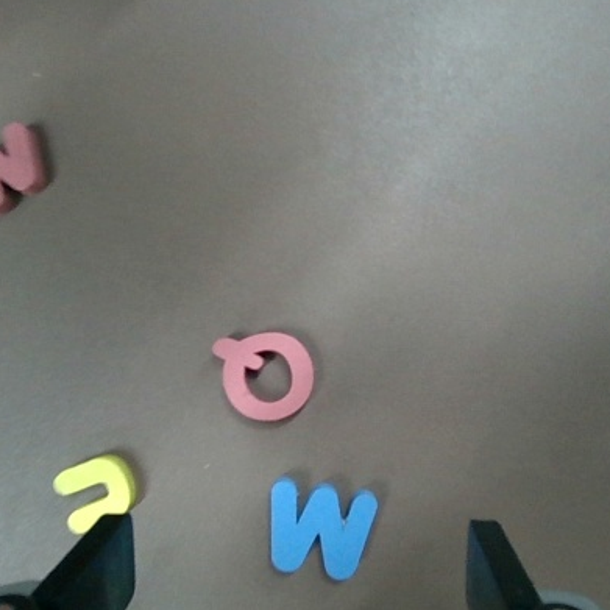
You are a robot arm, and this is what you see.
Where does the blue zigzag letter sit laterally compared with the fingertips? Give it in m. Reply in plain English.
Something like 0.006 metres left.
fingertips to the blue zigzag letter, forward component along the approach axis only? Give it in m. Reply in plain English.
Roughly 0.049 metres ahead of the tips.
